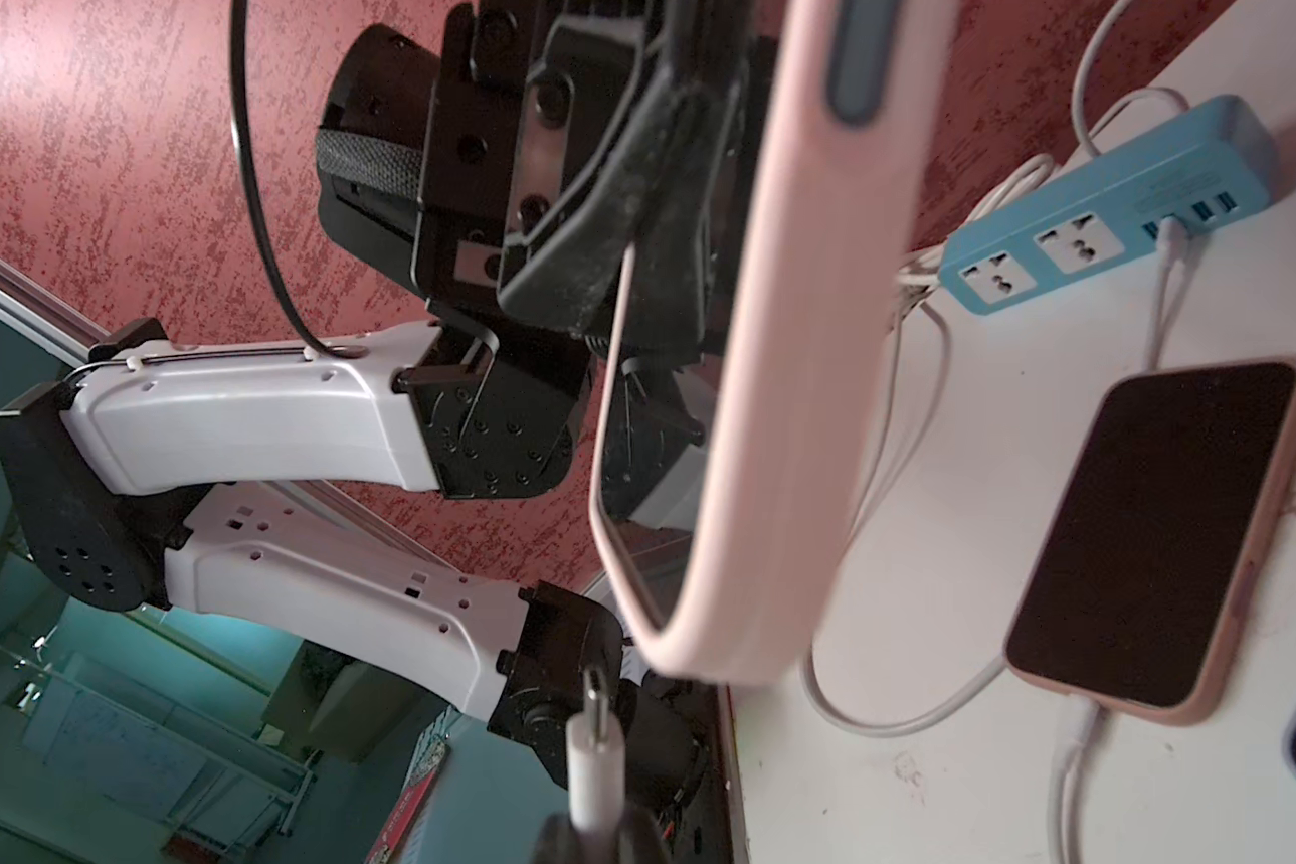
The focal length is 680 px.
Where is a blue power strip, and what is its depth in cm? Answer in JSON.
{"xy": [1194, 170], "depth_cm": 32.8}
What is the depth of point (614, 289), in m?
0.135
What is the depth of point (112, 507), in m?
0.333
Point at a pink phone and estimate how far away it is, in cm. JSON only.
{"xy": [732, 421], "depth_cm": 5.1}
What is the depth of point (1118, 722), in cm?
26.0
